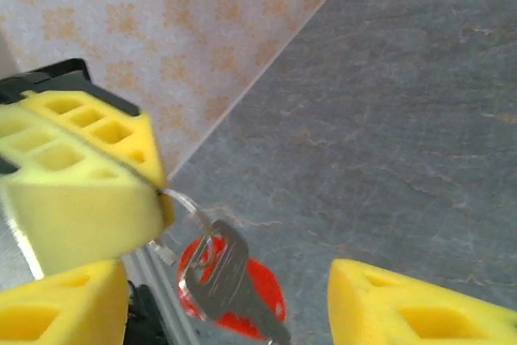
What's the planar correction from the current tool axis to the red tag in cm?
0.4 right; 3.7 down
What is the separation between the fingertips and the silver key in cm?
3.5
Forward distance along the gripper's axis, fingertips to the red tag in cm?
1.8
